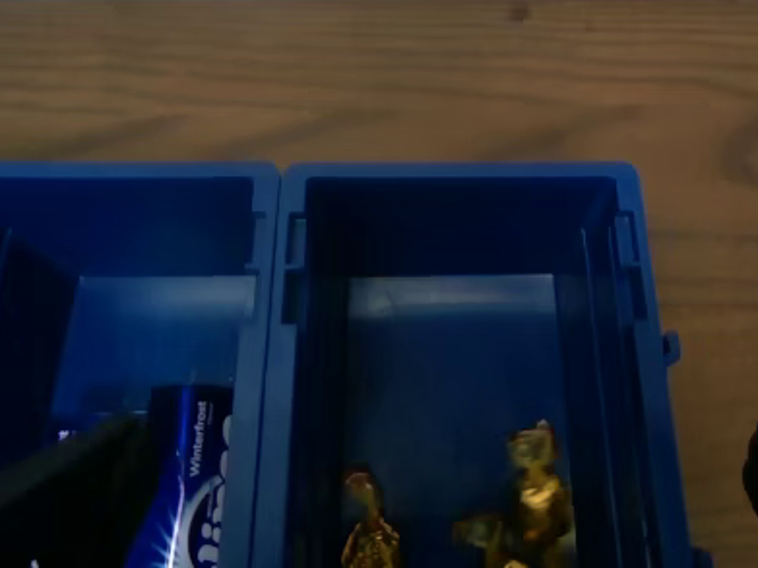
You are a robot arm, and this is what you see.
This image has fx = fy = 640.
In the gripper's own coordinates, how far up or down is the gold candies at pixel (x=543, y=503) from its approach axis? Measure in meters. 0.105 m down
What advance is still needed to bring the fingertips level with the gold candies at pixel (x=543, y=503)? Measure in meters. 0.067 m
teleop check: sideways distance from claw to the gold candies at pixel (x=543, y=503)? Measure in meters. 0.027 m to the right
